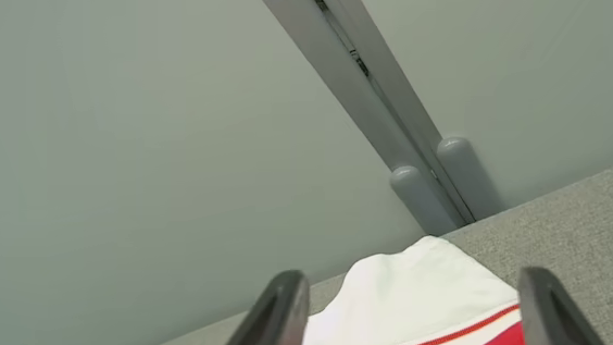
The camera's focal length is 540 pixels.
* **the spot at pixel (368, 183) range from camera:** 61.8 cm
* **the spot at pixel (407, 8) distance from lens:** 49.5 cm
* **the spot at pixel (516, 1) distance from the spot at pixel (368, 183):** 24.6 cm
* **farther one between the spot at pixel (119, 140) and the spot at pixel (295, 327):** the spot at pixel (119, 140)
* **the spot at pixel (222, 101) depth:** 56.8 cm
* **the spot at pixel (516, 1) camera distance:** 47.8 cm
